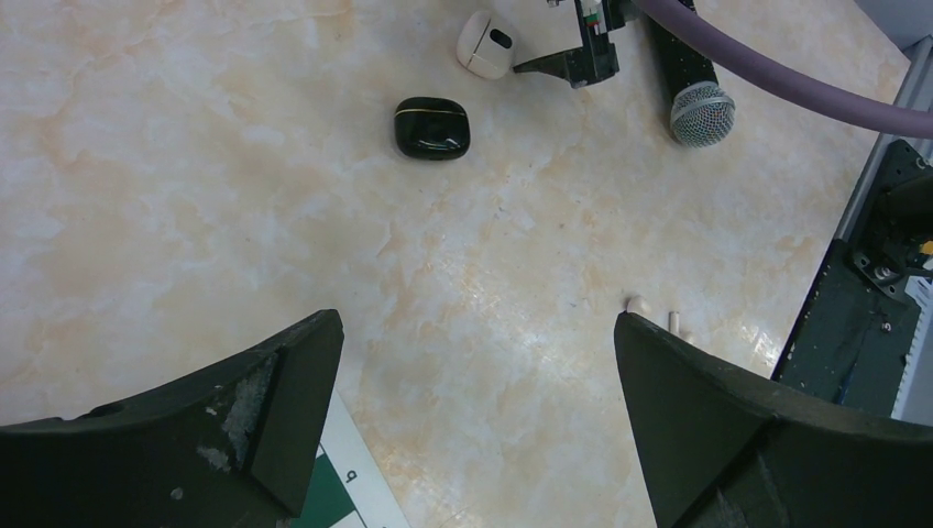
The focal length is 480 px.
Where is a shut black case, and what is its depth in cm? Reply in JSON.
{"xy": [431, 128], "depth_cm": 32.5}
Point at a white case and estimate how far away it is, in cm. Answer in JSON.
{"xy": [486, 44], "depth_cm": 36.6}
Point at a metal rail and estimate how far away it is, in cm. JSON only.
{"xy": [862, 197], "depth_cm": 49.5}
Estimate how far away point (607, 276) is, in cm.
36.9
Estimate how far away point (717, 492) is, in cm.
8.5
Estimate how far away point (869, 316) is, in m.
0.448
